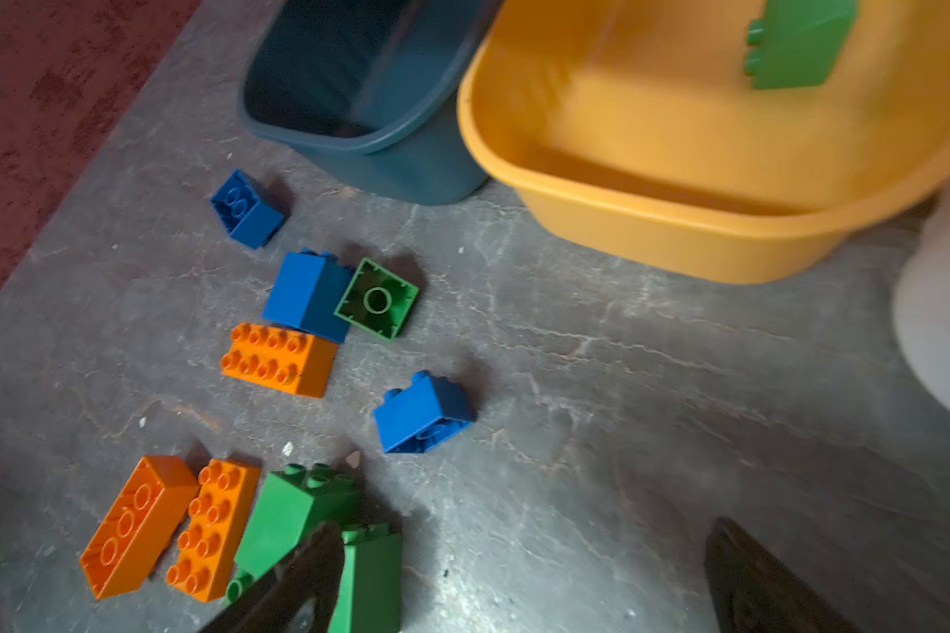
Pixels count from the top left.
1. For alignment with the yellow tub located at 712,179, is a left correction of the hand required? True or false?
false
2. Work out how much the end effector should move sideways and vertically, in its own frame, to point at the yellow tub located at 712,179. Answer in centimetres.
You'd move 9.1 cm to the right and 6.6 cm up.
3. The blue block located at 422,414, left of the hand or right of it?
Left, I think.
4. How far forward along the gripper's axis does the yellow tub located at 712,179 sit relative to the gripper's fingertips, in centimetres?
12.3 cm from the fingertips.
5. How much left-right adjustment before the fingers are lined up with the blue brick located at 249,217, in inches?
Just about 7.1 in to the left.
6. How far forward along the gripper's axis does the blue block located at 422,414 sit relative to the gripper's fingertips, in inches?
Around 2.7 in forward.
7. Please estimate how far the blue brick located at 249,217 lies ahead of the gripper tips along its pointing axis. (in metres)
Estimated 0.203 m.
